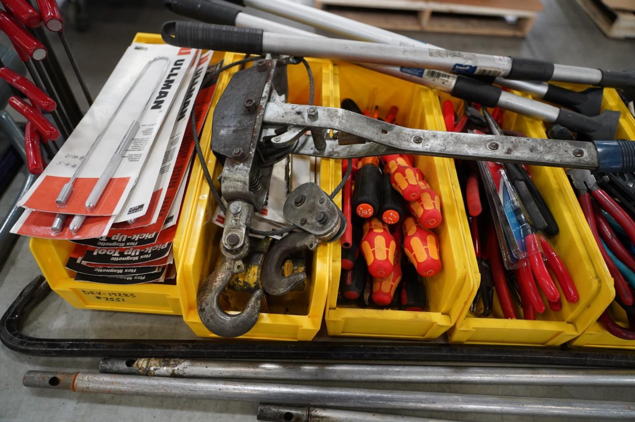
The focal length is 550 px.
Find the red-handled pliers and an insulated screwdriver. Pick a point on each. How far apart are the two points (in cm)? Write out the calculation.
Red-handled pliers: at (499, 275), depth ≈ 61.8 cm
Insulated screwdriver: at (392, 278), depth ≈ 60.7 cm
Offset across the image ≈ 12.1 cm
Depth offset = 61.8 - 60.7 = 1.1 cm
Straight-line distance = √(offset across the image² + depth offset²) = √(12.1² + 1.1²) = 12.1 cm
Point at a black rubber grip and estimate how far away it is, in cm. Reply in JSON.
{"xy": [213, 37], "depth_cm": 62.1}
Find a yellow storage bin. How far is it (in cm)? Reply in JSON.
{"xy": [209, 233], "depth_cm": 61.2}
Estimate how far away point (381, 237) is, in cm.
59.3
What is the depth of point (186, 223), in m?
0.566
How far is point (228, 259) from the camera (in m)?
0.554
